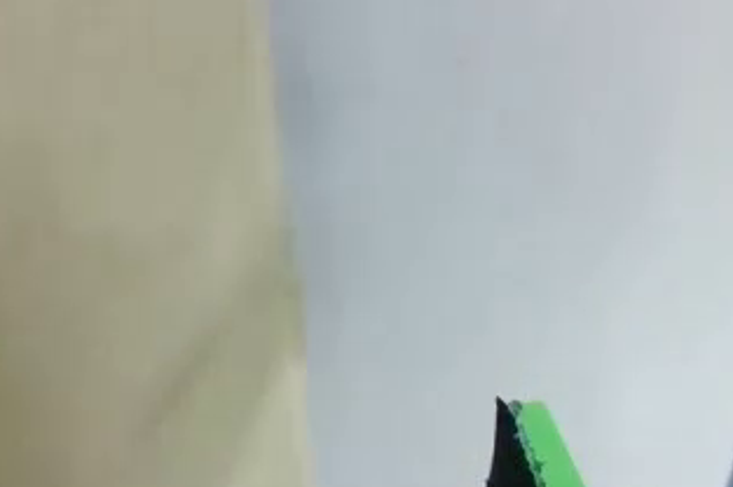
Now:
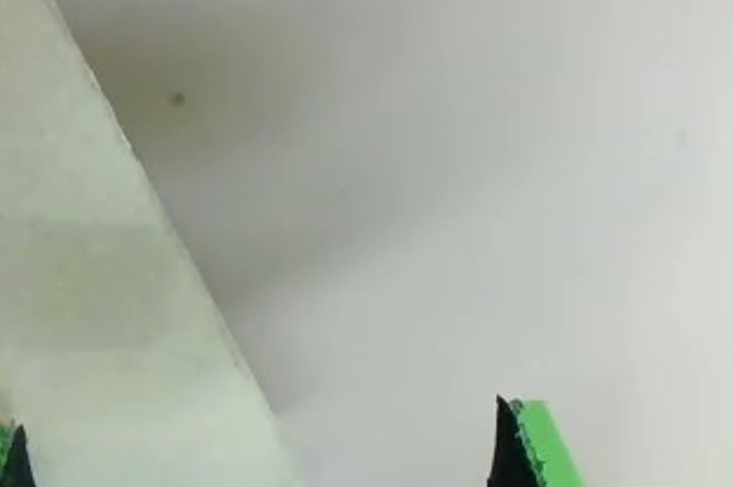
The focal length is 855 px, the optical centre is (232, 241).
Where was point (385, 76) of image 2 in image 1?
[564, 83]
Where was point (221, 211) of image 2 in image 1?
[464, 144]
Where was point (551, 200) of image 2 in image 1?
[626, 211]
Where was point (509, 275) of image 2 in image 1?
[595, 263]
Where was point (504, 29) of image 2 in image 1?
[624, 76]
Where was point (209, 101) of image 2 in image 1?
[479, 62]
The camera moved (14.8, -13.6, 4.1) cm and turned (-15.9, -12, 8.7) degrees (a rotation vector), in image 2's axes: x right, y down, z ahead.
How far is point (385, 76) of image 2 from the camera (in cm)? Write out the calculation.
In image 1: (564, 83)
Lens distortion: too large to triangulate
Depth by eye ≈ 23.7 cm
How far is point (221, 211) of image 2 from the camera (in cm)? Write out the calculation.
In image 1: (464, 144)
Lens distortion: small
Without the rotation = (464, 144) rotated by (15.9, 12, -8.7) degrees = (660, -188)
Parallax in x = 660 - 221 = 439 px
Pixels from centre = 660 - 232 = 428 px
Depth = (focal length * move right - pixels from centre * move ahead) / parallax = (855 * 14.8 - 428 * 4.1) / 439 = (12654 - 1754.8) / 439 = 10899.2 / 439 = 24.8 cm
